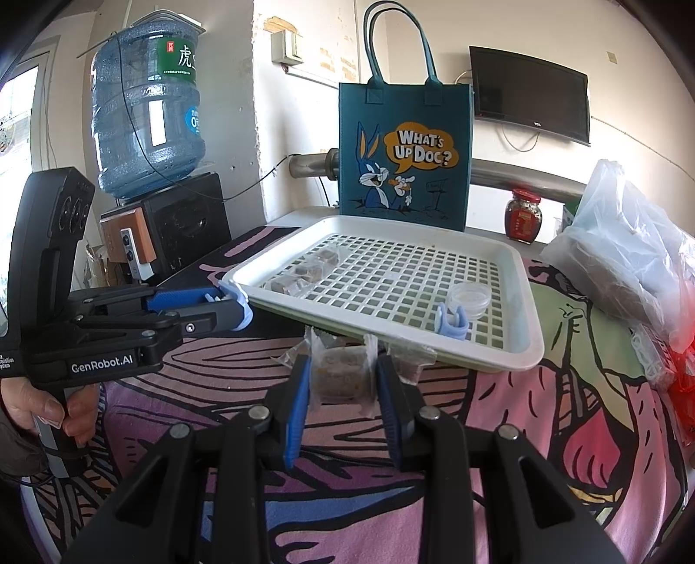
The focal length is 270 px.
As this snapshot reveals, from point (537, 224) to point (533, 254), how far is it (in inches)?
2.97

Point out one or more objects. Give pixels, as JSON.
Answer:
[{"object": "water bottle", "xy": [145, 113]}, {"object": "clear wrapped snack packet", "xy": [341, 375]}]

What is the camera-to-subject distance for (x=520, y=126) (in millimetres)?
1003

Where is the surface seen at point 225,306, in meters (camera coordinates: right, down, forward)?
(-0.073, 0.008, 0.153)

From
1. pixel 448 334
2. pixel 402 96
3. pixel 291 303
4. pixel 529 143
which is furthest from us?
pixel 529 143

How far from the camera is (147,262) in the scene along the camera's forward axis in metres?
0.391

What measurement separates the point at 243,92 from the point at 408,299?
1.801 feet

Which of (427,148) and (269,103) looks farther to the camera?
(269,103)

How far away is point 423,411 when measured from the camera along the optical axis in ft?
0.251

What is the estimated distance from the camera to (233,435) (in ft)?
0.207

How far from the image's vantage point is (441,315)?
0.209 metres

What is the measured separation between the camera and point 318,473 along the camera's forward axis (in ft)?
0.435

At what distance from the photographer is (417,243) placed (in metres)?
0.385

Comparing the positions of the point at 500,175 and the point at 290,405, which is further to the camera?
the point at 500,175

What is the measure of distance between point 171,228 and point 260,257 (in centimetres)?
25.9

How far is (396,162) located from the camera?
453mm

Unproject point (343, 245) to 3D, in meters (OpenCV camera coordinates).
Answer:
(0.000, -0.071, 0.393)

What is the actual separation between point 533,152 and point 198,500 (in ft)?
5.714
